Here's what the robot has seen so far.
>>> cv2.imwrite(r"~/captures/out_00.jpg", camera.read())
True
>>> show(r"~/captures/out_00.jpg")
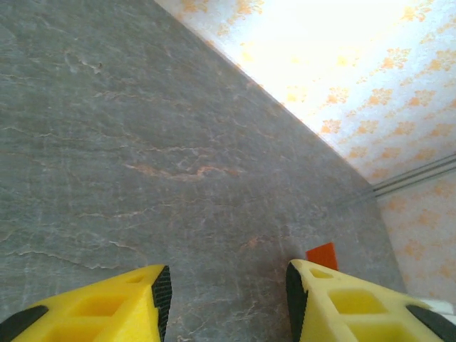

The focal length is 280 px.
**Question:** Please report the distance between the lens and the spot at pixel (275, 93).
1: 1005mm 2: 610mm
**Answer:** 2

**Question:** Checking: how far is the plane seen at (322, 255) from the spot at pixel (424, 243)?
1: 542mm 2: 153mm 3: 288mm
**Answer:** 1

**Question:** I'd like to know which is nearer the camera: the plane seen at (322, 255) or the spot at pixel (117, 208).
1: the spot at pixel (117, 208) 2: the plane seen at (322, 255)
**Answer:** 1

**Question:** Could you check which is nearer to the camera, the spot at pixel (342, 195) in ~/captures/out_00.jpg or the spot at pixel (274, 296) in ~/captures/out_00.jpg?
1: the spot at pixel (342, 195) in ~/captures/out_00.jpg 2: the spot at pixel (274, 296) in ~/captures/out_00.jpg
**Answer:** 2

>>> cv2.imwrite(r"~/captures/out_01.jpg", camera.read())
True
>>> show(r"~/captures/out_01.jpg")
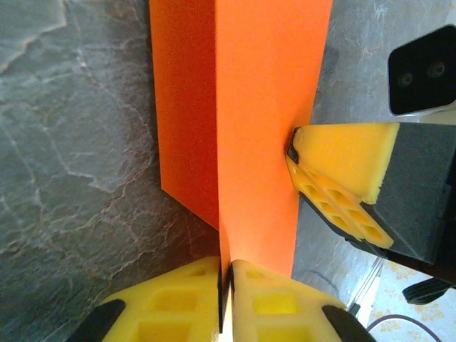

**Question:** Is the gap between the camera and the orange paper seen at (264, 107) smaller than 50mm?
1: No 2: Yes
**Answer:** 1

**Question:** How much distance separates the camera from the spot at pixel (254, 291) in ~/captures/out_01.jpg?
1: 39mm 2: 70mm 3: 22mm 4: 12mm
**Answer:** 2

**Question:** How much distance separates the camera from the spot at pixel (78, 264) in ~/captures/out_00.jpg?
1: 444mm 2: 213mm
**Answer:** 2

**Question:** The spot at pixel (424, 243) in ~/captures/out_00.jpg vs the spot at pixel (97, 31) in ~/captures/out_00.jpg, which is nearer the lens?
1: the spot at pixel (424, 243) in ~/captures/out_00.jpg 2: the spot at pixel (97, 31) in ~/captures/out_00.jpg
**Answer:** 2

